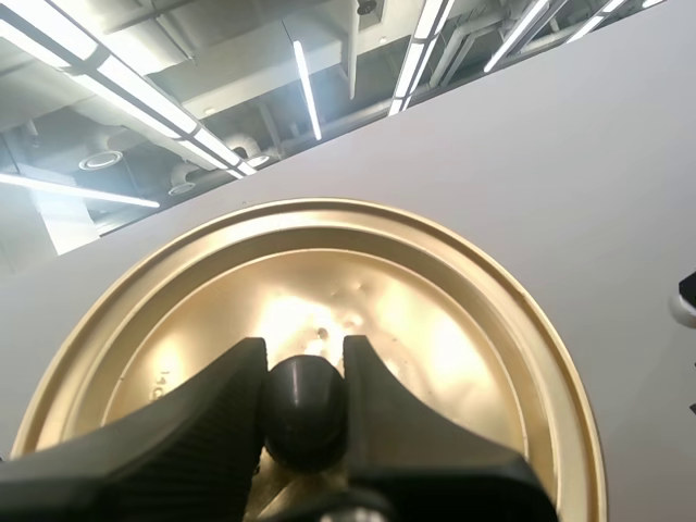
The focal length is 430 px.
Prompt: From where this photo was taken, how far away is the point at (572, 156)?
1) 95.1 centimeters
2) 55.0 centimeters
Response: 2) 55.0 centimeters

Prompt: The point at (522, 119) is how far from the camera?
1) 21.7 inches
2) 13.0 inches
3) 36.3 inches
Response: 1) 21.7 inches

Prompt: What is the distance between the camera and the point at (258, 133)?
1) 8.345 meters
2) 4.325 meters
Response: 2) 4.325 meters

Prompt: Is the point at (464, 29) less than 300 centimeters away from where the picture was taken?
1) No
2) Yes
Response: 1) No

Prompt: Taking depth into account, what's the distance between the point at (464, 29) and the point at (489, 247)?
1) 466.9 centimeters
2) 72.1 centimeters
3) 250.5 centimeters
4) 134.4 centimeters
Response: 1) 466.9 centimeters

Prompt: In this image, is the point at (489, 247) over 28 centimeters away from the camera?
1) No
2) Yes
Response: 2) Yes

